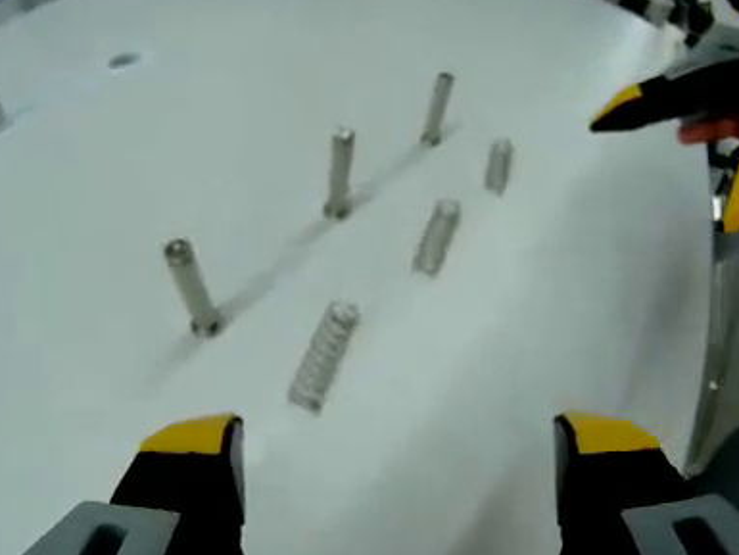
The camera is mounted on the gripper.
Between the spot at (x=574, y=64) and the spot at (x=436, y=363), the nearer to the camera turns out to be the spot at (x=436, y=363).
The direct distance between the spot at (x=592, y=100) and the spot at (x=121, y=327) works out to 52 cm.
Given the spot at (x=116, y=431) and the spot at (x=192, y=223), the farther one from the lens is the spot at (x=192, y=223).
The depth of the spot at (x=162, y=191) is 24 cm.
Comparing the spot at (x=121, y=327) with the spot at (x=592, y=100), the nearer to the camera is the spot at (x=121, y=327).
